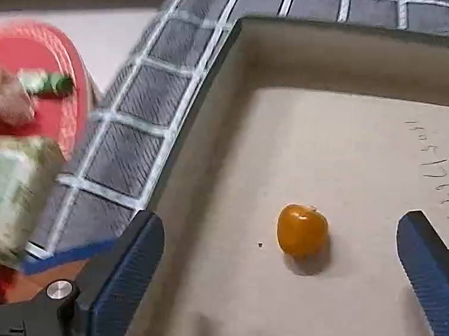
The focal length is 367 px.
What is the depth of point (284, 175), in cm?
16.5
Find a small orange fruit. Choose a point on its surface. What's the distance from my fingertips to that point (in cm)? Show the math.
Where the fingertips would meet: pixel (279, 212), depth: about 13.1 cm
Small orange fruit: pixel (304, 230), depth: about 13.3 cm
Forward = object depth - fingertip depth = 13.3 - 13.1 = 0.2 cm
Right of the fingertips: about 0.9 cm
Down from the fingertips: about 0.8 cm
Total distance = sqrt(forward^2 + right^2 + down^2) = sqrt(0.2^2 + 0.9^2 + 0.8^2) = 1.2 cm
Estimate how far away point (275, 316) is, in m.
0.13
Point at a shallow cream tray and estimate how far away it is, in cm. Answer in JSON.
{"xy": [395, 74], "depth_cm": 18.3}
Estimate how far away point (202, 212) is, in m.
0.16
